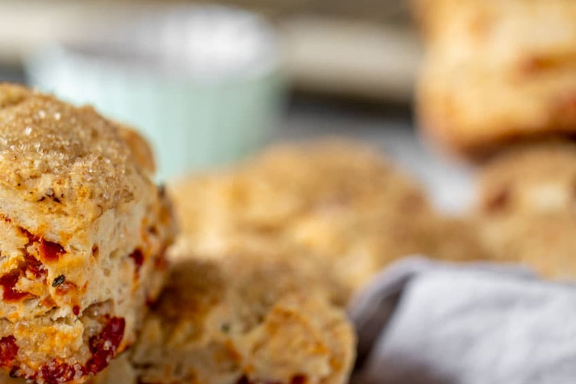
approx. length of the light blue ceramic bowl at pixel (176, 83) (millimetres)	81
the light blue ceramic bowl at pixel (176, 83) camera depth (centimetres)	45.6
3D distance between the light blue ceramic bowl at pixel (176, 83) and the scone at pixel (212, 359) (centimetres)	18.8
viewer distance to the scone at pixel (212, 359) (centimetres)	28.4
